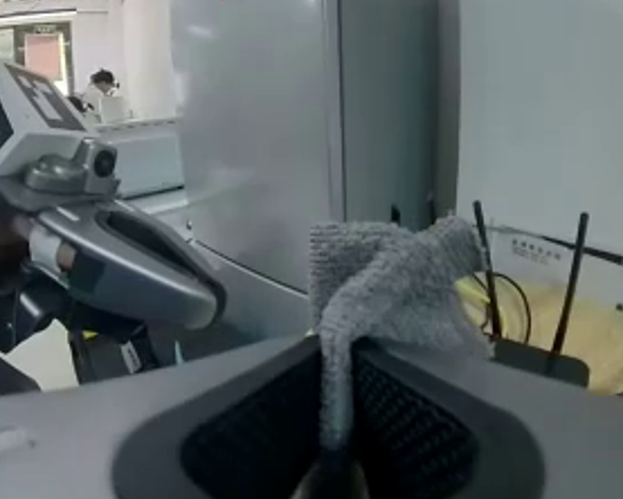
- I want to know how far the surface at <574, 48> is from the grey cloth seen at <387, 275>.
- Approximately 60.9 cm.
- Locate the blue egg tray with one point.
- No blue egg tray in view.
